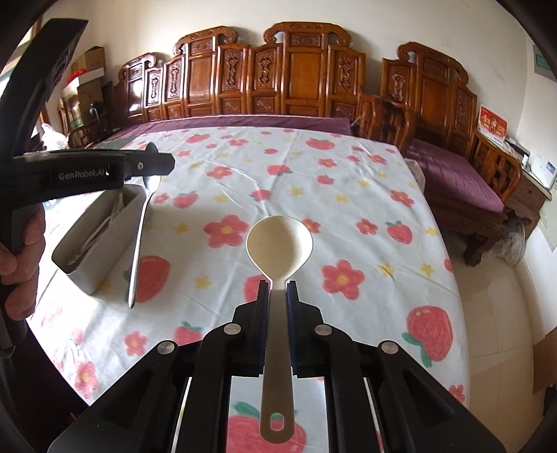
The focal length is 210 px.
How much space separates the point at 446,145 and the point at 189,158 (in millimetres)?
1409

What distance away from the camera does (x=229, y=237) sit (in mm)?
307

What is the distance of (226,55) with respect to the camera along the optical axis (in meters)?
0.998

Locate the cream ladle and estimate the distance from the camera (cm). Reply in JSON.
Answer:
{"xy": [279, 244], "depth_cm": 17.0}

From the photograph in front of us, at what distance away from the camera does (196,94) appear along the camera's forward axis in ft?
3.870

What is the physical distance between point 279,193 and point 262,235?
215 mm

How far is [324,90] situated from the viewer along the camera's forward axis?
102.1cm

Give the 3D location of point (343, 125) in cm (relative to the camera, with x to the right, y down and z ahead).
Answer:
(34.8, -57.5, 98.6)

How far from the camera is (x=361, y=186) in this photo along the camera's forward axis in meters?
0.401

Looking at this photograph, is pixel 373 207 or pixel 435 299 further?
pixel 373 207

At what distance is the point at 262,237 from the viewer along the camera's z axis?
176 millimetres

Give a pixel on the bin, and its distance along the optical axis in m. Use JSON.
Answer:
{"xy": [101, 258], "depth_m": 0.237}

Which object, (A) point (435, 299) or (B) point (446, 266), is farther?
(B) point (446, 266)

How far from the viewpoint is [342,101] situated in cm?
102.8

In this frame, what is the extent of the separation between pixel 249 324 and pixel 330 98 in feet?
4.285

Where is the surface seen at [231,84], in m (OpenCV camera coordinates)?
(-0.295, -0.970, 1.108)

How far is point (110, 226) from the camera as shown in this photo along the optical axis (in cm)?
25.1

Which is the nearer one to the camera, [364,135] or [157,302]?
[157,302]

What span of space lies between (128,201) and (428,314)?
21.44 inches
